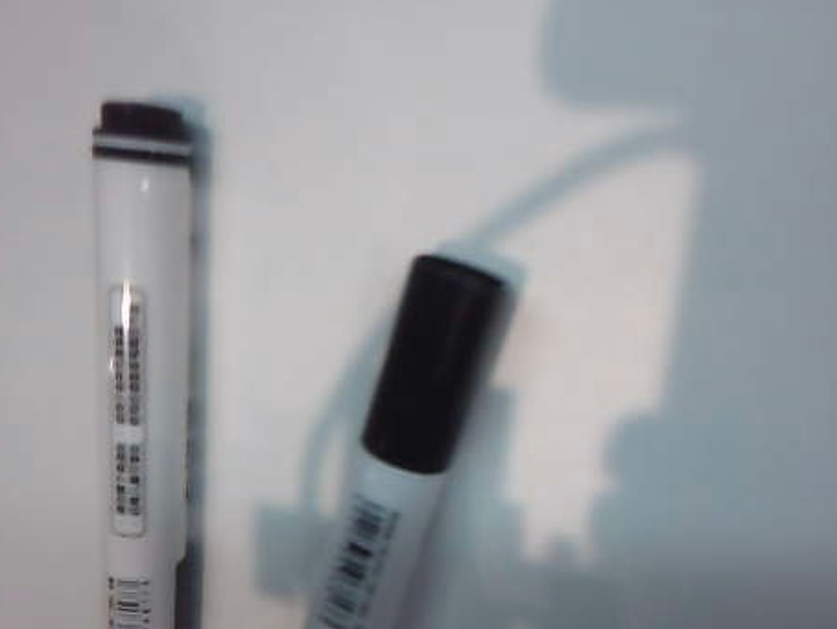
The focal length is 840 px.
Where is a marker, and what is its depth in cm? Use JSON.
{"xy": [450, 299], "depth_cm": 11.9}
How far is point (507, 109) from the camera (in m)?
0.125
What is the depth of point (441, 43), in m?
0.127
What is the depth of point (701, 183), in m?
0.117
